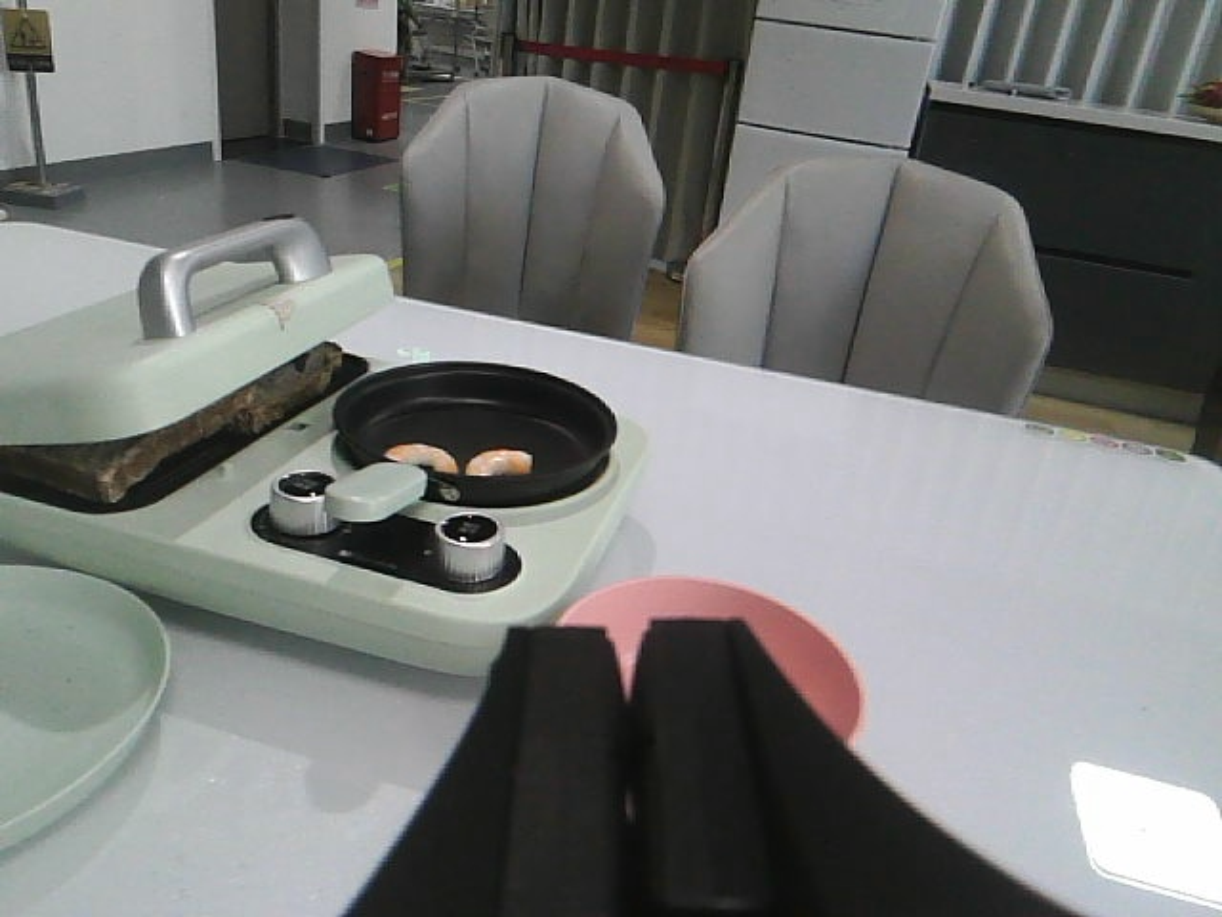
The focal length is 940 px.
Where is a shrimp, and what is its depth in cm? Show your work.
Location: (489, 463)
Edge pixels: (468, 462), (531, 462)
Apparent span = 531 - 468 = 63 px
True span ≈ 3.5 cm
Depth = focal length · true span / apparent span = 940 · 3.5 / 63 = 52.2 cm
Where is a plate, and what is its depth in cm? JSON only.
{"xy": [83, 644], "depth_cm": 43.7}
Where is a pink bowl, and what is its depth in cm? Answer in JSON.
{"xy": [816, 667], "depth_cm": 44.4}
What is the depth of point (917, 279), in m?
1.285
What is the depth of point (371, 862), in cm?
35.7
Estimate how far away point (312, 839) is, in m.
0.363
